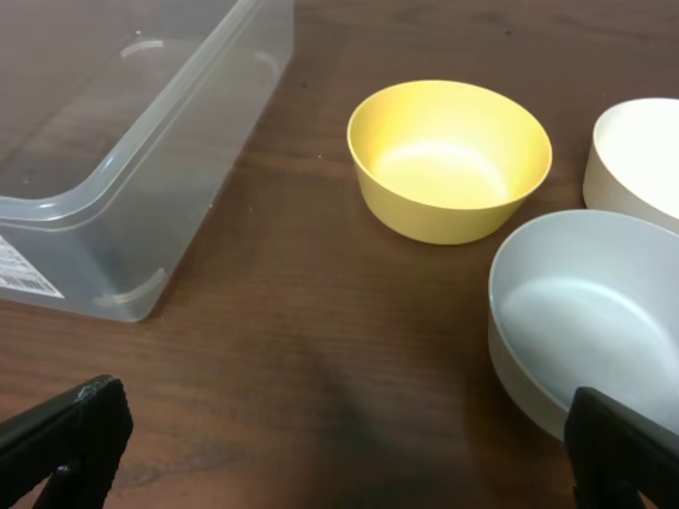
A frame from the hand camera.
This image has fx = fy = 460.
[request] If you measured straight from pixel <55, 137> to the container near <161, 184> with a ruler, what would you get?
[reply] It comes to 190 millimeters.
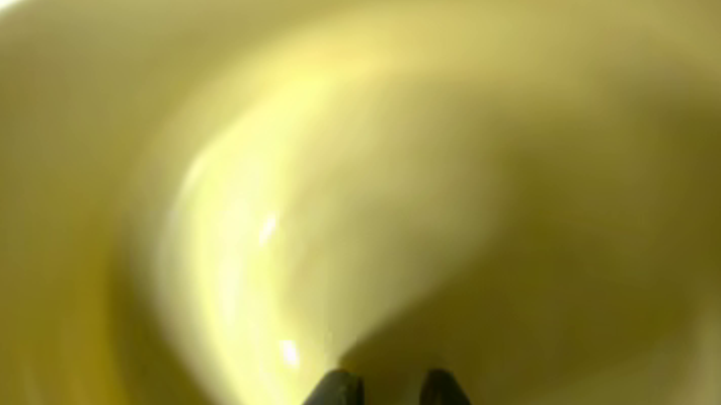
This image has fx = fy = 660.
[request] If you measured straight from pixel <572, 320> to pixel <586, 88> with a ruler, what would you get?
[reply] It comes to 44 millimeters.
